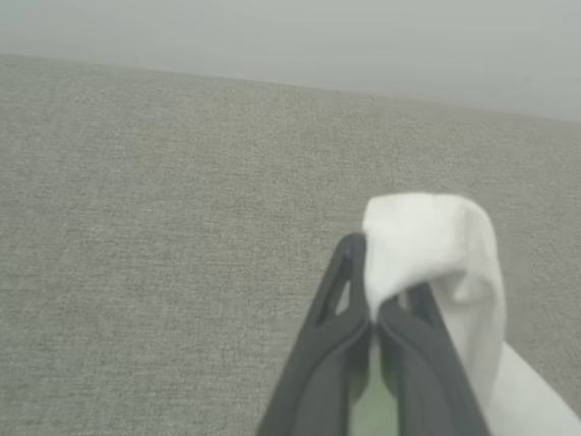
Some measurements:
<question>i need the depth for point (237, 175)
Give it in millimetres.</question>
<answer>294mm or so.</answer>
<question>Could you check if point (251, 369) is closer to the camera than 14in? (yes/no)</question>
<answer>Yes</answer>
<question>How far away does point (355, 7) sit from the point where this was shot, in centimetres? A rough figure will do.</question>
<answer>Close to 54cm.</answer>
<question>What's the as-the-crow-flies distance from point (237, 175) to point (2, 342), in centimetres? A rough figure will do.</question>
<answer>~14cm</answer>
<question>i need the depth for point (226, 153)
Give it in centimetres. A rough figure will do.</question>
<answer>I'd say 31cm.</answer>
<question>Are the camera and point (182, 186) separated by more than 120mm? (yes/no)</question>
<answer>Yes</answer>
